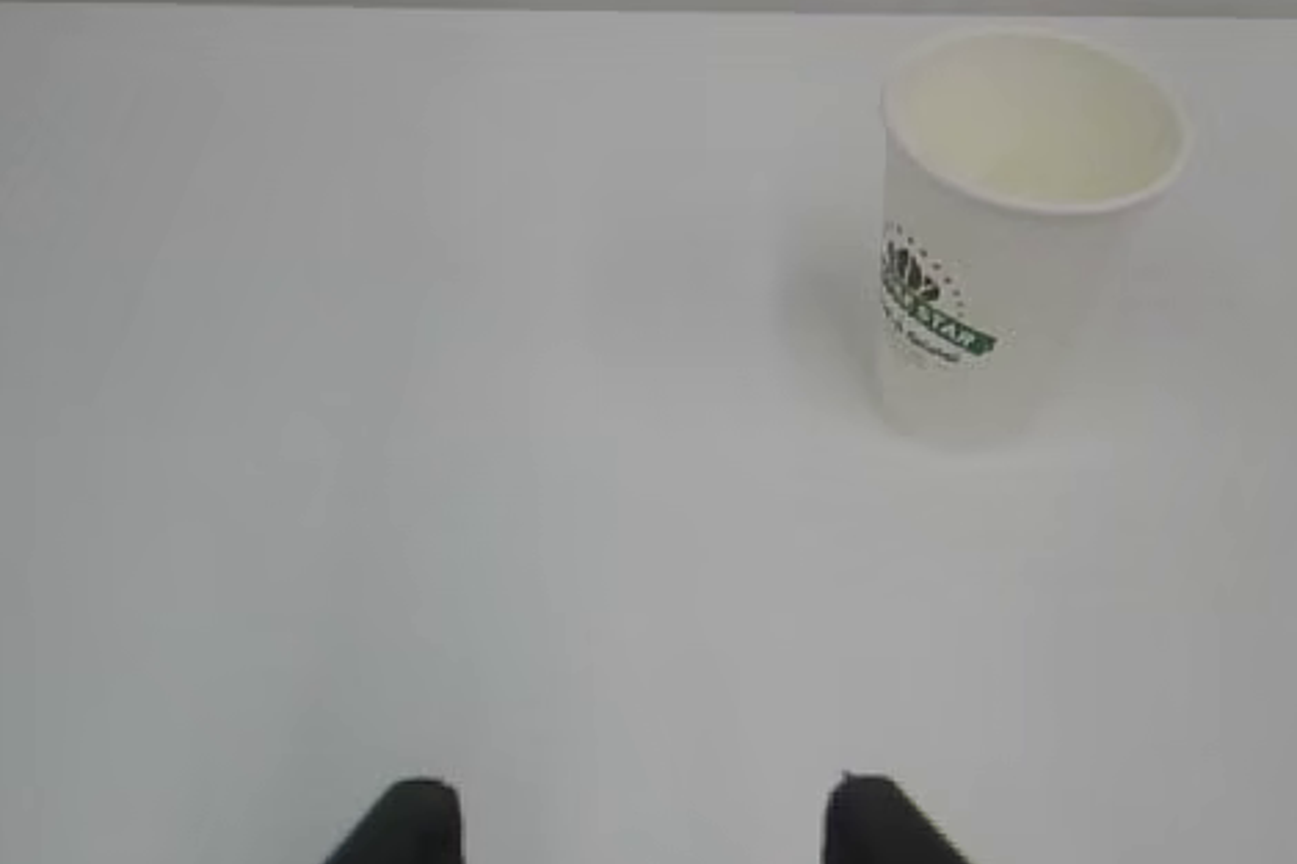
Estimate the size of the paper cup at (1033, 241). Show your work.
Real size ≈ 11.9 cm
Endpoints: (1029, 414), (1038, 30)
Size in pixels = √((1038 − 1029)² + (414 − 30)²) = 384 px
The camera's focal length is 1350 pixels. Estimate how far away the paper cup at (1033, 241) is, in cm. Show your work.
Depth = focal length × real size / size in pixels = 1350 × 11.9 / 384 = 41.8 cm
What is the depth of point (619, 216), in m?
0.543
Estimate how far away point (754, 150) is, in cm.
57.0
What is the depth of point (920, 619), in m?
0.424
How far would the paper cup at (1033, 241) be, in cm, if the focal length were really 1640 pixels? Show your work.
Depth = focal length × real size / size in pixels = 1640 × 11.9 / 384 = 50.8 cm
